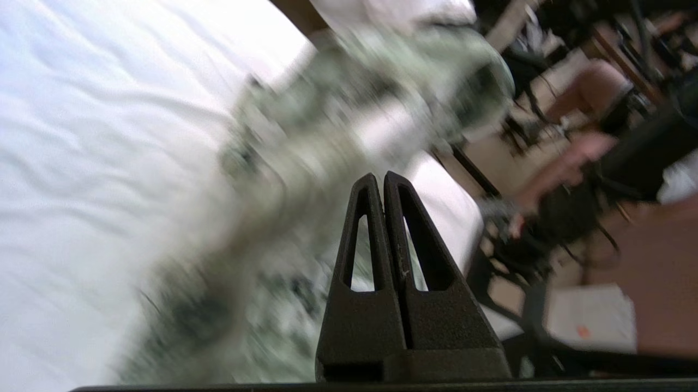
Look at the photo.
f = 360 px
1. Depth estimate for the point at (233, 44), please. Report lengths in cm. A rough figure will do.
58 cm.
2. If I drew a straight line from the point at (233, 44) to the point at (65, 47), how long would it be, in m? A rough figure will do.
0.23 m.
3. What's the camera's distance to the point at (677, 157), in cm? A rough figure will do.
45 cm.
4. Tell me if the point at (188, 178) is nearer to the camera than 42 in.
Yes.
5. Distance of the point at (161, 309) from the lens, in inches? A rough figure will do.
16 in.
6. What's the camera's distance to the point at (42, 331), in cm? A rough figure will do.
38 cm.
